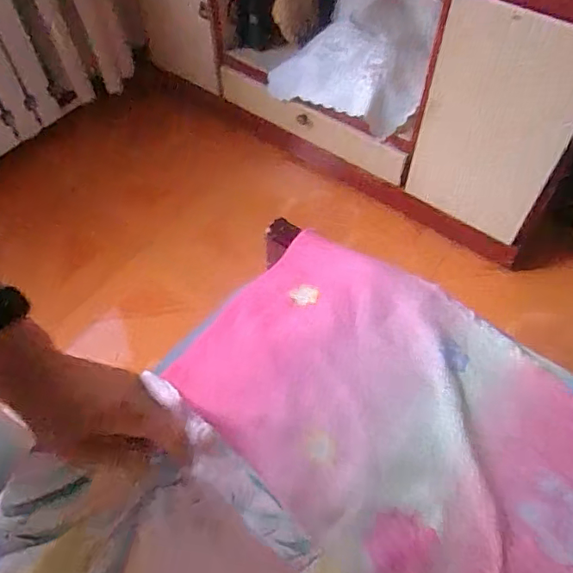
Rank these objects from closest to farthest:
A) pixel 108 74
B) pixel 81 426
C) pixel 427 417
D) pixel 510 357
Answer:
pixel 81 426 → pixel 427 417 → pixel 510 357 → pixel 108 74

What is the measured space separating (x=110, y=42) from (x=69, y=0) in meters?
0.195

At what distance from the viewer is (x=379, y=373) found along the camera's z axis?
0.561m

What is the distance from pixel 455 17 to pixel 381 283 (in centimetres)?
55.8

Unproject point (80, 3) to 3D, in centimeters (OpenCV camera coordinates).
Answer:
(-55.9, -76.8, 134.2)

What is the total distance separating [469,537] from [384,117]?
2.966ft

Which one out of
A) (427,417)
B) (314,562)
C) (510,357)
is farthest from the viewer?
(510,357)

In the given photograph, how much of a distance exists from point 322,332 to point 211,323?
13.1cm

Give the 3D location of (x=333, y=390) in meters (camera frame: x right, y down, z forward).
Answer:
(0.048, 0.105, 0.551)

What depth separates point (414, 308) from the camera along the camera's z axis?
60.3 cm

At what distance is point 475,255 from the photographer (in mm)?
1243

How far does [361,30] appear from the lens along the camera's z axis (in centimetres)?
124.7

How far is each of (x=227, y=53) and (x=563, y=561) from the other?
1.254 meters

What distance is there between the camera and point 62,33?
1.270m

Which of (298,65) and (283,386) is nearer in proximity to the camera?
(283,386)

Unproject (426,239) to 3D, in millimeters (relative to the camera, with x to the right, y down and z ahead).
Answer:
(344, -118, 1290)

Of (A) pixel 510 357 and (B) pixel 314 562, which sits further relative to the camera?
(A) pixel 510 357

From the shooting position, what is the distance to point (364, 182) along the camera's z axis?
131.5 cm

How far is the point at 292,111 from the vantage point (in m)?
1.290

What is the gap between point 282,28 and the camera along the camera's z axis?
131.4 centimetres

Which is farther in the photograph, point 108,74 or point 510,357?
point 108,74

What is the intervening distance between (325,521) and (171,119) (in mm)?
1279

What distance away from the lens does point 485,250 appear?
1.230 m
